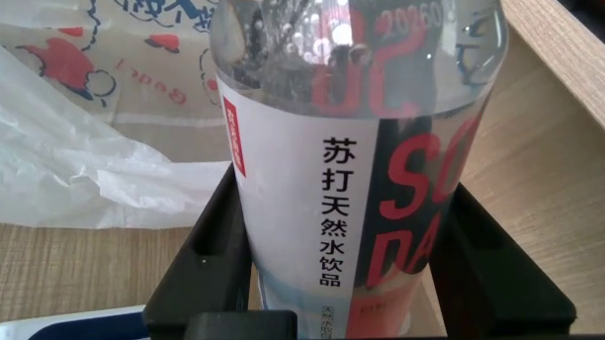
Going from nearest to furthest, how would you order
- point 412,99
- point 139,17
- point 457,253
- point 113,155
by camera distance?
1. point 412,99
2. point 457,253
3. point 113,155
4. point 139,17

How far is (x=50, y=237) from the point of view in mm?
177

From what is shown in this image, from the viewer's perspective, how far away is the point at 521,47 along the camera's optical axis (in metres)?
0.24

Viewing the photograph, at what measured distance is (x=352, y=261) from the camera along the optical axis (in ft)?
0.27

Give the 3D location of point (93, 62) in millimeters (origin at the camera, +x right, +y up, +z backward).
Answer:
(-177, 91, -271)

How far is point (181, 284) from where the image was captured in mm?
73

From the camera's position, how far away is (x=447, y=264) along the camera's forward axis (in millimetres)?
92

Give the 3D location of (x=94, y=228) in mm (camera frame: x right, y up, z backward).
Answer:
(-125, -36, -193)

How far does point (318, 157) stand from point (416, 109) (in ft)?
0.07

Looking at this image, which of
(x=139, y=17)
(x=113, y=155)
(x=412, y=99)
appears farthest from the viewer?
(x=139, y=17)

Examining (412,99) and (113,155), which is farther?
(113,155)

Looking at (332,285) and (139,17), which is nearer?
(332,285)

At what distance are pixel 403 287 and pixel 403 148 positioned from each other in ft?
0.17

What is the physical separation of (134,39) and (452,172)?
31.1 cm

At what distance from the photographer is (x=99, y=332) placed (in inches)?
6.56

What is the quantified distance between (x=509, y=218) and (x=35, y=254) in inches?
12.76

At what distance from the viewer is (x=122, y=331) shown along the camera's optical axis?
174mm

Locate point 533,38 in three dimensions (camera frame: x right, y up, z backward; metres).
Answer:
(0.167, 0.096, -0.229)

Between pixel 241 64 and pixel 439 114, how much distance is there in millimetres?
41

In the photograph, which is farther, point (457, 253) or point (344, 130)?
point (457, 253)

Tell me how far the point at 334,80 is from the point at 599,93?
22.6 centimetres

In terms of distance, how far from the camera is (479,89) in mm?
64

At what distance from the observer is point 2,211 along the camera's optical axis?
16.7 centimetres
